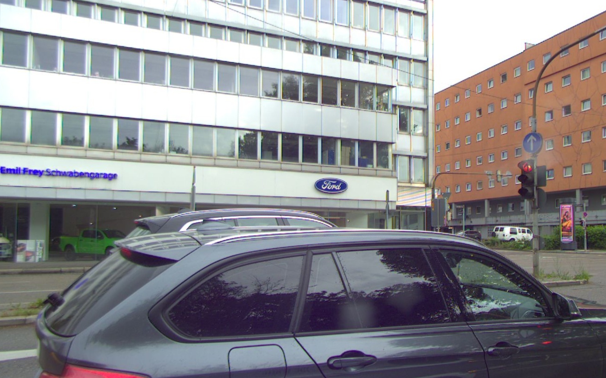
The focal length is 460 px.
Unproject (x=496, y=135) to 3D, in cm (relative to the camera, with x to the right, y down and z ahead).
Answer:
(3070, -820, 7218)

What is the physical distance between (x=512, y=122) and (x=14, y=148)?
66.1 m

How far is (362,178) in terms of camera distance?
28.1 m

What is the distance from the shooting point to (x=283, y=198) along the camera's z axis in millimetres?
26243

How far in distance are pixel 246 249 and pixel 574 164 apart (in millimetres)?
67051

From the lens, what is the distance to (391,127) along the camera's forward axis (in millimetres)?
28974

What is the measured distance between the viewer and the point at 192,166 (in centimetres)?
2147

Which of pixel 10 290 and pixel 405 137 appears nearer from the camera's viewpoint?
pixel 10 290

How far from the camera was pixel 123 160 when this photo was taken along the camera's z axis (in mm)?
23504

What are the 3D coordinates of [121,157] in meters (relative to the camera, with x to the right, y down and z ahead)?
(-9.10, -1.51, 23.46)

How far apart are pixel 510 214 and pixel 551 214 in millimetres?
7286

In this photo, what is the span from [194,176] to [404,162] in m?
16.6

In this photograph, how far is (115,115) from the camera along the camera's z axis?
23861 mm

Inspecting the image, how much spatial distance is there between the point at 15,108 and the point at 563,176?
61.2 m

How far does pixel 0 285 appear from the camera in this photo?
38.3 feet

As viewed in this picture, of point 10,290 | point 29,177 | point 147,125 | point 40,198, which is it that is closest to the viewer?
point 10,290

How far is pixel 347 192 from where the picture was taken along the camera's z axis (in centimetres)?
2764

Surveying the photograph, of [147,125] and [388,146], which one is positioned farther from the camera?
[388,146]

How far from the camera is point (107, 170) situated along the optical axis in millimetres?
23187

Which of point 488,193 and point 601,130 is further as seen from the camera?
point 488,193

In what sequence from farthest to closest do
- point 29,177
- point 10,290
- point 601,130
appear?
point 601,130 > point 29,177 > point 10,290

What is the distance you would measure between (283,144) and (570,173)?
45869mm

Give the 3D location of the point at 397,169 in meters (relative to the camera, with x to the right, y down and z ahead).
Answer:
(7.34, -1.42, 35.17)
